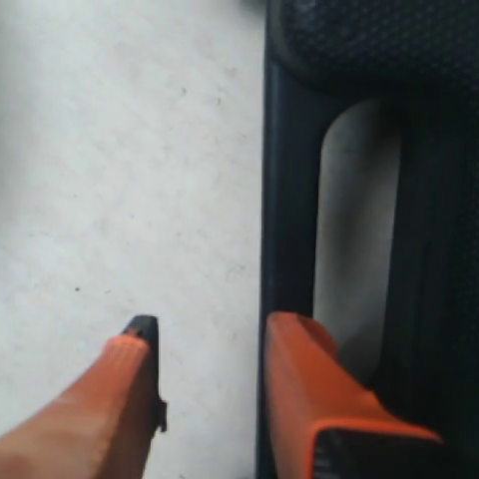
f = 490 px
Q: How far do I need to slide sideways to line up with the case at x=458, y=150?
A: Right by 4.8 cm
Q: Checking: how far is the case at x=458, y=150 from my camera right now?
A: 9.7 cm
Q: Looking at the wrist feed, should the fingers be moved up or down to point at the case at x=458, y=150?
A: Up
